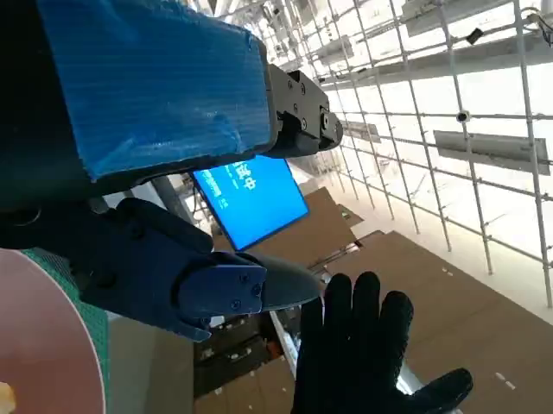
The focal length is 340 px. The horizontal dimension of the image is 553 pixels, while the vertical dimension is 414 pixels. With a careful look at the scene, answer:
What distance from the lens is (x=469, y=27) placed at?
7.838ft

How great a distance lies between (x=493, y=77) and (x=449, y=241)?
5.737 feet

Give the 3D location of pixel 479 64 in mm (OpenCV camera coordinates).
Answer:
(1462, -1038, 2397)

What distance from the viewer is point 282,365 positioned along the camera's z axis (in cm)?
271.6

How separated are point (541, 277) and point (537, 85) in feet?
5.212

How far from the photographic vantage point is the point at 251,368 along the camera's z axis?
9.156ft

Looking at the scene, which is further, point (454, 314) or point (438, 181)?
point (438, 181)

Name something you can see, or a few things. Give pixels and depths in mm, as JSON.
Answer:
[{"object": "bowl", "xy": [43, 346], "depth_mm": 285}]

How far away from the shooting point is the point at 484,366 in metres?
2.106

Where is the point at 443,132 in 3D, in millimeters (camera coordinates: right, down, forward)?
(1506, -689, 3014)

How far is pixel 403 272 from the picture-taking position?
306.3 cm

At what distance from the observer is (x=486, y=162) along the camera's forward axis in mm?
2742

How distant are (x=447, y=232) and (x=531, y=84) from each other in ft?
5.604

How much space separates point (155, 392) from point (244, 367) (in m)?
0.880

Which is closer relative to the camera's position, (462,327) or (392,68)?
(462,327)

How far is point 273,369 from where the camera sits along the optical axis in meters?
2.695

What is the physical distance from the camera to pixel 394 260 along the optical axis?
10.639 feet

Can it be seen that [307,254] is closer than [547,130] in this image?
No
